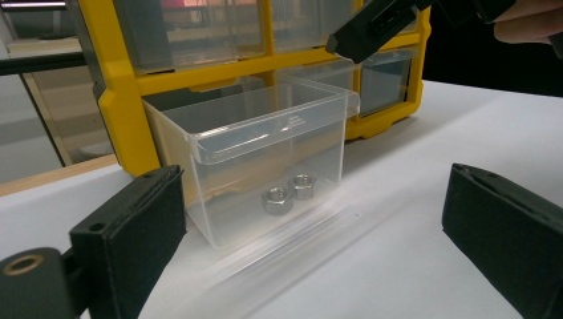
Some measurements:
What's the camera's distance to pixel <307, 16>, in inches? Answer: 11.0 in.
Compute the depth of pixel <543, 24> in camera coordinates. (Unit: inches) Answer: 6.7 in.
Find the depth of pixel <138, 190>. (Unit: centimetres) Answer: 7.5 cm.
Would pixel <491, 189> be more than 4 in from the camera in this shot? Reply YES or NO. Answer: NO.
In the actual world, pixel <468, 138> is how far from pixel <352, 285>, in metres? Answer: 0.278 m.
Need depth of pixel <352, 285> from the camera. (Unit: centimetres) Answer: 18.1 cm.
